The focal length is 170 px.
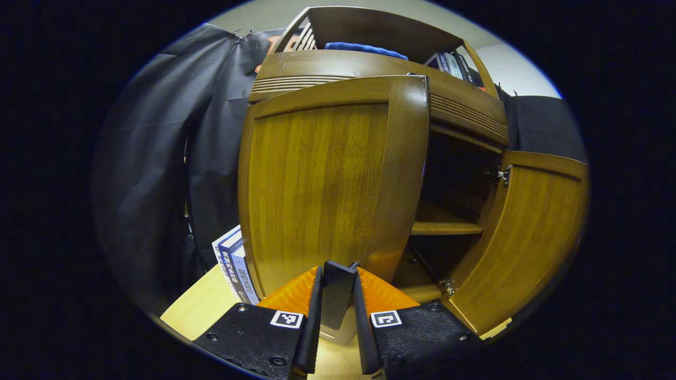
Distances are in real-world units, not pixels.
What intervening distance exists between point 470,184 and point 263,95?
510mm

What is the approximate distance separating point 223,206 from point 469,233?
2.570 ft

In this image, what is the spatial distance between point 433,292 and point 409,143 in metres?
0.507

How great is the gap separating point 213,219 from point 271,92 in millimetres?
588

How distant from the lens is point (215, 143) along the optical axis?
19.22 inches

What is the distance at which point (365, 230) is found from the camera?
147 mm

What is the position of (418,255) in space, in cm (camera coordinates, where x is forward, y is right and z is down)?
(56.8, 31.7, 28.1)

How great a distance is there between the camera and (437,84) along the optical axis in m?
0.200

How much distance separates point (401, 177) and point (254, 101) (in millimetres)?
258

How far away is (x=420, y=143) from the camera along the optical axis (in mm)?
113

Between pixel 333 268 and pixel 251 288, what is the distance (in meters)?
0.363

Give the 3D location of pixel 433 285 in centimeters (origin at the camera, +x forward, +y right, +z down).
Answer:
(39.2, 30.1, 33.2)

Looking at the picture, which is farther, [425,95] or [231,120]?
[231,120]

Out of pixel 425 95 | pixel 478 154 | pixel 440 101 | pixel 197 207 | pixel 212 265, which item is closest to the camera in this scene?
pixel 425 95

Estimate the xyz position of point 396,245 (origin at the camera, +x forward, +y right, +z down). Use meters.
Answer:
(0.138, 0.052, 0.053)

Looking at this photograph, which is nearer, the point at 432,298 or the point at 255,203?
the point at 255,203

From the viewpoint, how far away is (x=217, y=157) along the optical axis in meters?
0.503

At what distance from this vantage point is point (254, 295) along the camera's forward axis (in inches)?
13.22

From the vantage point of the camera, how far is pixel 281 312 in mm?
62

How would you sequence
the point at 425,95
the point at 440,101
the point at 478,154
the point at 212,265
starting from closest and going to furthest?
the point at 425,95 → the point at 440,101 → the point at 478,154 → the point at 212,265

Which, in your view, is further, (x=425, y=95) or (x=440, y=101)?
(x=440, y=101)

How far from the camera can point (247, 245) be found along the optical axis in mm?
269

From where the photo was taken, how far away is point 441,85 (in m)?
0.199
